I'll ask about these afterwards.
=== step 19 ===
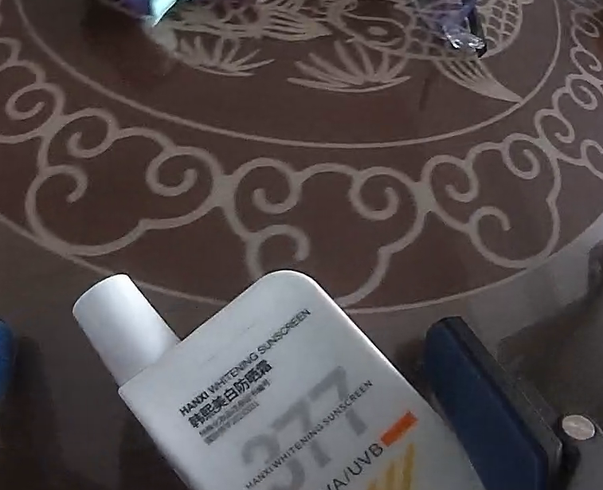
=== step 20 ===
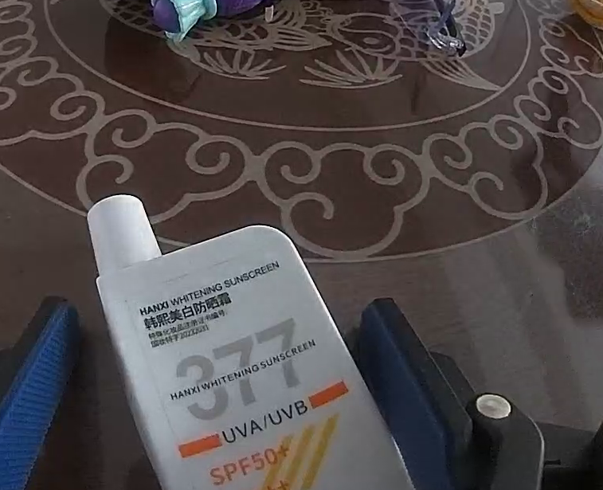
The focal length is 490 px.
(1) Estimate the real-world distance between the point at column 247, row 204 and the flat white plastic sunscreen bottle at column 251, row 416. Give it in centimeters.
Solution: roughly 7.6 cm
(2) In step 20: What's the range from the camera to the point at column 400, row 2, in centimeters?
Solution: roughly 22.0 cm
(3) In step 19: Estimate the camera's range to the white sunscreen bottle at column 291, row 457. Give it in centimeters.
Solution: roughly 9.0 cm
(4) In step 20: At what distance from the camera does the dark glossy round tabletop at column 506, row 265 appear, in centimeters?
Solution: roughly 15.0 cm
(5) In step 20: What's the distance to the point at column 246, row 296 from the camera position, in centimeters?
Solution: roughly 10.2 cm
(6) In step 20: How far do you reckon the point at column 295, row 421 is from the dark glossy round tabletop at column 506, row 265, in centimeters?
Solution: roughly 9.3 cm
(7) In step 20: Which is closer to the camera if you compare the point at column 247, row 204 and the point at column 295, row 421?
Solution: the point at column 295, row 421
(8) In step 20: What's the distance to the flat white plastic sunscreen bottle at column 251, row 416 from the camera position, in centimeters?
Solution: roughly 9.0 cm
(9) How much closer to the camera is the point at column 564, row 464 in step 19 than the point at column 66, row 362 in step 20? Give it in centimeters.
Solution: 3.5 cm
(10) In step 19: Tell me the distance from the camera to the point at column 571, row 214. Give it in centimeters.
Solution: roughly 15.4 cm
